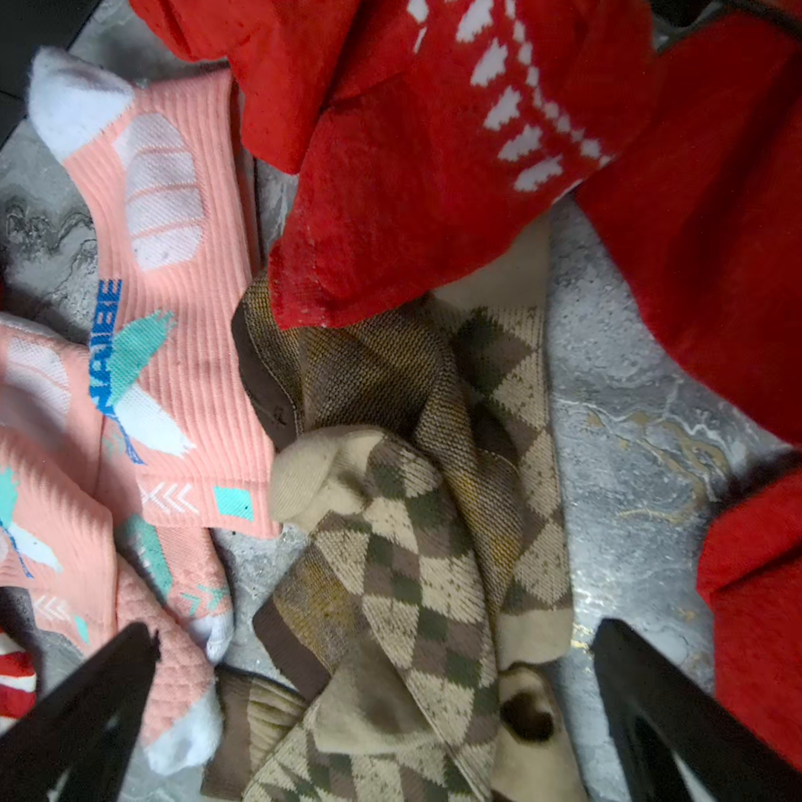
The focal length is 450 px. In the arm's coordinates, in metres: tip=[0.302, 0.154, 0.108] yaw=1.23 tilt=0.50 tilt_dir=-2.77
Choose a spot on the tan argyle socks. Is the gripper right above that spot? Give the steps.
Tan argyle socks: pixel (404, 555)
Going straight down, the gripper lands at: (443, 542)
Error right in the picture ≈ -0.017 m
Error up in the picture ≈ -0.012 m
Picture right, in the arm's axes = (cos(yaw), sin(yaw)) = (cos(1.23), sin(1.23)) = (0.334, 0.942)
Picture up, in the arm's axes = (-sin(yaw), cos(yaw)) = (-0.942, 0.334)
Move = error right × picture right + error up × picture up = -0.017 × (0.334, 0.942) + (-0.012) × (-0.942, 0.334) = (0.006, -0.020) m
Goal = tip + move = (0.302, 0.154) + (0.006, -0.020) = (0.308, 0.134) m
Distance to move = √(0.006² + (-0.020)²) = 0.021 m
Lined up (within 0.02 m)? 0.021 ≥ 0.02, so no
